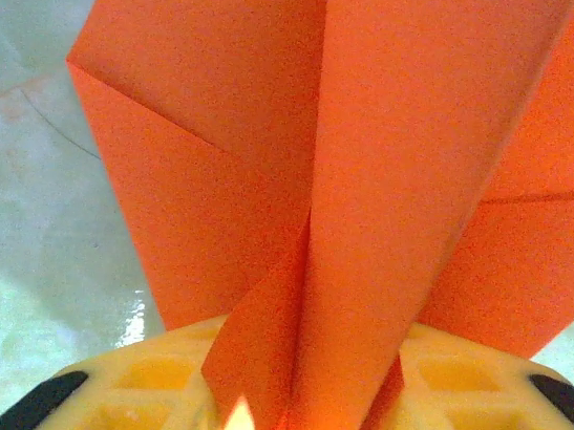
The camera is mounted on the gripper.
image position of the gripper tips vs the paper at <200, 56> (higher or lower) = Lower.
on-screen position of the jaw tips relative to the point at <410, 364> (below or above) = Above.
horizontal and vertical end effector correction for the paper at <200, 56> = Left: 2.1 centimeters / up: 5.4 centimeters.
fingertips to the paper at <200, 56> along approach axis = 1.4 centimeters.
